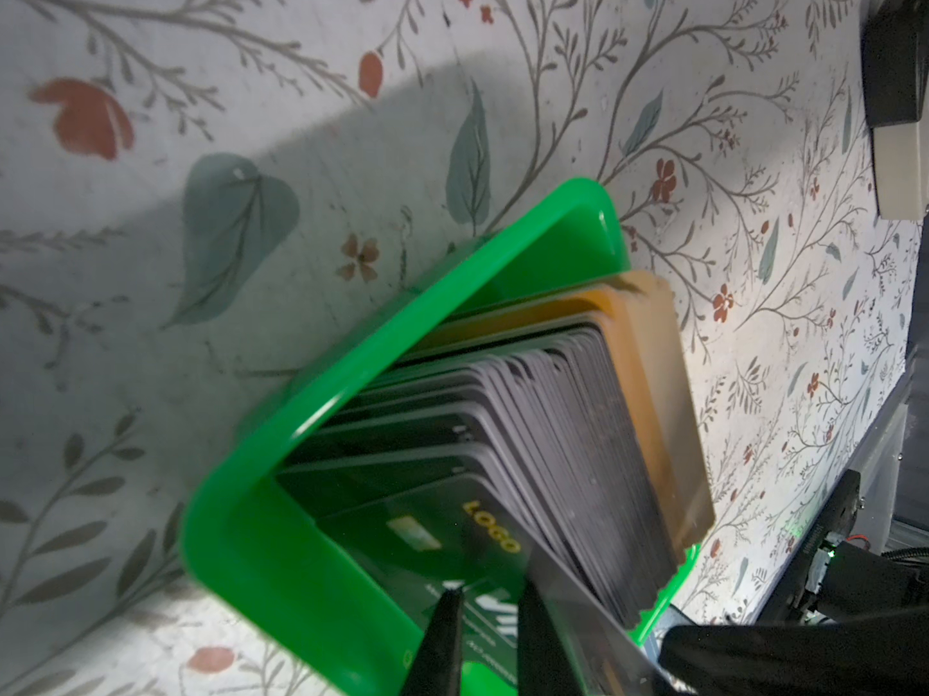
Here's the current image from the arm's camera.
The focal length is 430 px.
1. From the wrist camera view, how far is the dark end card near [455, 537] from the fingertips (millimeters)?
About 23 millimeters straight-line.
